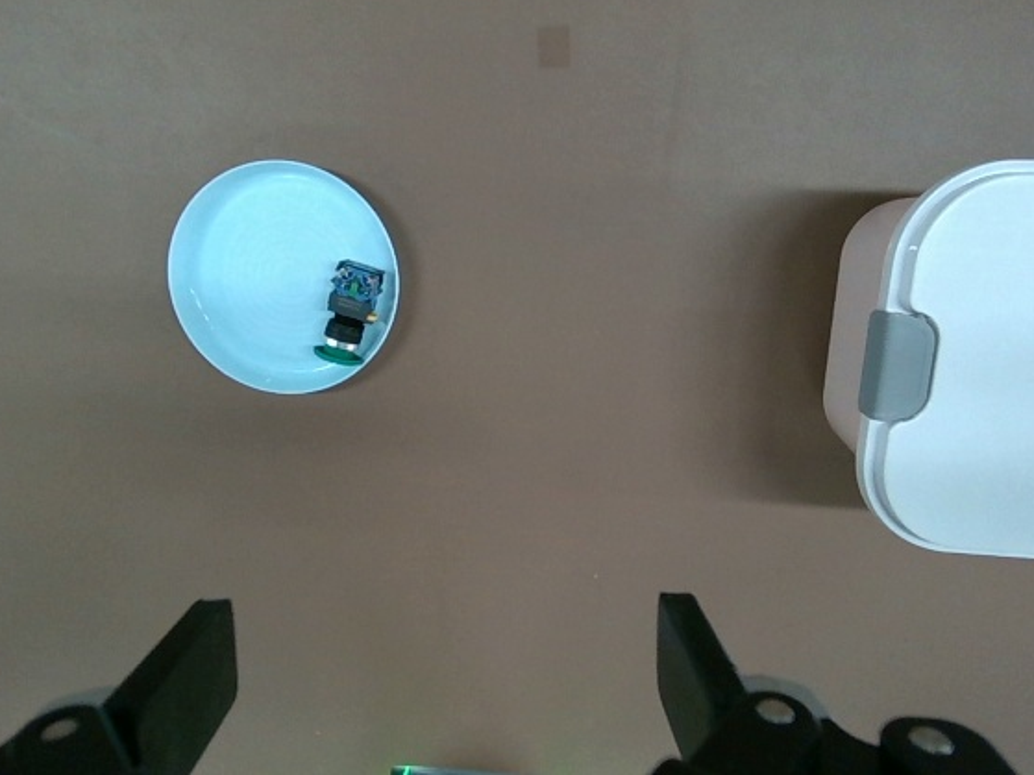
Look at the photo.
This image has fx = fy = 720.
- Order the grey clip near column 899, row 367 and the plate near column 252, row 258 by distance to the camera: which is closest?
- The grey clip
